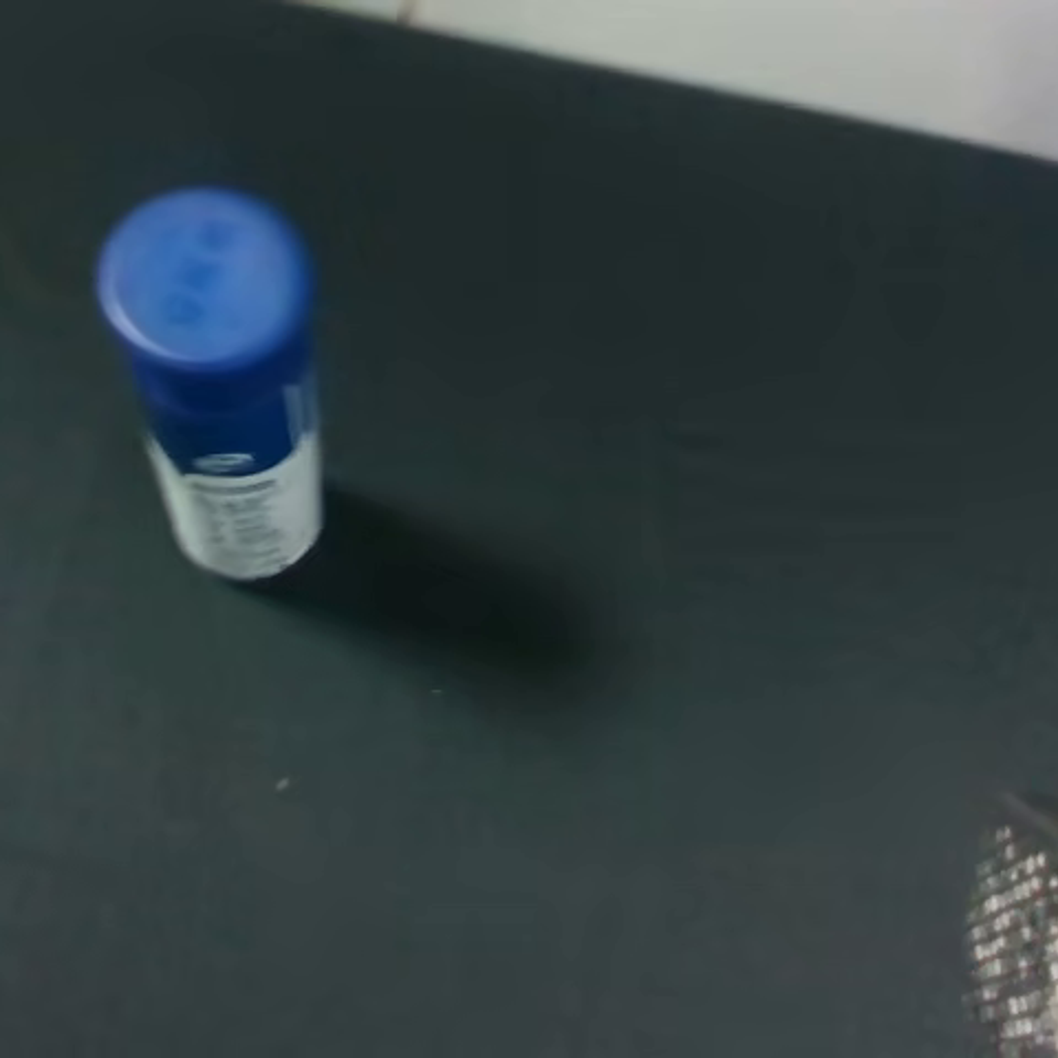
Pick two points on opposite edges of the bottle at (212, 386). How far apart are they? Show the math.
Actual size: about 4.6 cm
Opposite edges: (143, 409), (309, 356)
Size in pixels = sqrt((309 - 143)^2 + (409 - 356)^2) = 174 px
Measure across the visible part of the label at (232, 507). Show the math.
Actual size: about 4.9 cm
Opposite edges: (168, 510), (320, 504)
Size in pixels = sqrt((320 - 168)^2 + (510 - 504)^2) = 152 px
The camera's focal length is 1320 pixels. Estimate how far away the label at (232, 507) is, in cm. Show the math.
Distance from the camera = focal length * actual size / size in pixels = 1320 * 4.9 / 152 = 42.6 cm
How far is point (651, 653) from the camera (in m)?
0.472
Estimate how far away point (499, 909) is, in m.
0.442
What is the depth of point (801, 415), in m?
0.505
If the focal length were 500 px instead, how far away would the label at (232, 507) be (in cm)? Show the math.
Distance from the camera = focal length * actual size / size in pixels = 500 * 4.9 / 152 = 16.1 cm
